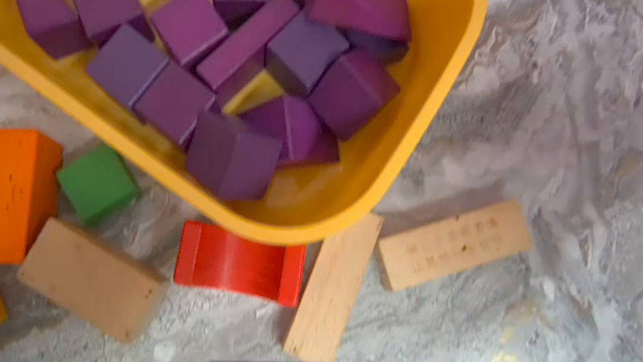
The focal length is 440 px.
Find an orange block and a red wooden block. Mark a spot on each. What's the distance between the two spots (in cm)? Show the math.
Orange block: at (11, 205), depth ≈ 20.2 cm
Red wooden block: at (223, 261), depth ≈ 21.2 cm
Offset in the image plane ≈ 10.0 cm
Depth offset = 21.2 - 20.2 = 1.0 cm
Total distance = √(offset in the image plane² + depth offset²) = √(10.0² + 1.0²) = 10.0 cm
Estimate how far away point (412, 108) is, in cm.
19.2
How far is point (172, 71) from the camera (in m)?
0.211
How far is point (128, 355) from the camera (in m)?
0.220
